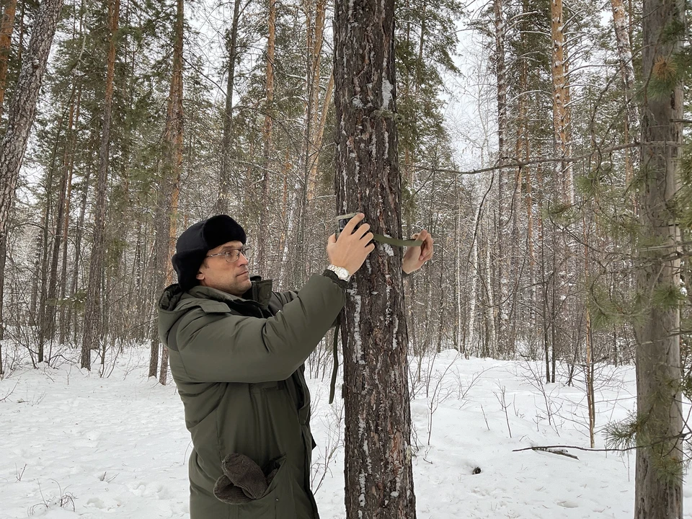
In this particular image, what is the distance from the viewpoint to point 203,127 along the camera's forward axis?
8.43 meters

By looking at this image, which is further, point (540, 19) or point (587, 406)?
point (540, 19)

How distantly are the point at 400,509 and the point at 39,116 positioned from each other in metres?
15.9

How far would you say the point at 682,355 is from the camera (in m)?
4.27

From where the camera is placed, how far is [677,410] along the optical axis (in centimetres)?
284

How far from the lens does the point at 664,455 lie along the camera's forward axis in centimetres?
237

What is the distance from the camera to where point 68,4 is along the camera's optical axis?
31.8 feet

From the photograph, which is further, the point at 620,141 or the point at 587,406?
the point at 587,406

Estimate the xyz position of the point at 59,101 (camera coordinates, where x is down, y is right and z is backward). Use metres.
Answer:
(-5.15, -9.38, -14.65)

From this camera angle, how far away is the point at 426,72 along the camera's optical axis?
617 cm

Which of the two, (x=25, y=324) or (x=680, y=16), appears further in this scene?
(x=25, y=324)

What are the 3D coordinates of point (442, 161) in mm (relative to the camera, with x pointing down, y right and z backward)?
(-2601, 2563, -11922)

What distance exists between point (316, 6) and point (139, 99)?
4872mm

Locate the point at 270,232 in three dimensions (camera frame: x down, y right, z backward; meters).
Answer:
(-0.69, -1.92, -11.39)

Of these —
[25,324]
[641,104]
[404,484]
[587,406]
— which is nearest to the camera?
[404,484]

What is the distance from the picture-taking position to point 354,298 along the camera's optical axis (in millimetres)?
2035

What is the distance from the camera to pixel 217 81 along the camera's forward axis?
8.39 m

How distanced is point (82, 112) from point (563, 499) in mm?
16057

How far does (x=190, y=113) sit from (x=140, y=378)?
6137mm

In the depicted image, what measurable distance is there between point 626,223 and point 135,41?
995 centimetres

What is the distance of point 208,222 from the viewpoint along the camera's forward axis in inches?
77.4

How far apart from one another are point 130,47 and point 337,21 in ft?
35.0

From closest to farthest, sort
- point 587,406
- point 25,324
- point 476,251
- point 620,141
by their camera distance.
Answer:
point 620,141 < point 587,406 < point 25,324 < point 476,251
